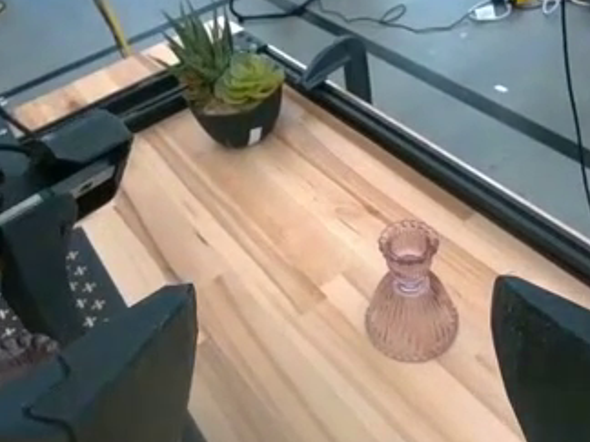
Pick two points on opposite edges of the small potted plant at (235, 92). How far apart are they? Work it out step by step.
Actual span: about 15.0 cm
Edge pixels: (171, 28), (271, 128)
Span in pixels = sqrt((271 - 171)^2 + (128 - 28)^2) = 141 px
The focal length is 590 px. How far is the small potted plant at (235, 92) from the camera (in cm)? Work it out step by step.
Depth = focal length * actual span / span in pixels = 590 * 15.0 / 141 = 62.8 cm
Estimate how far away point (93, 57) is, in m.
2.726
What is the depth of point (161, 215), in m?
0.583
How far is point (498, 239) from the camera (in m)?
0.497
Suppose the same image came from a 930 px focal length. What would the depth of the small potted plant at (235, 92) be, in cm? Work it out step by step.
Depth = focal length * actual span / span in pixels = 930 * 15.0 / 141 = 98.9 cm
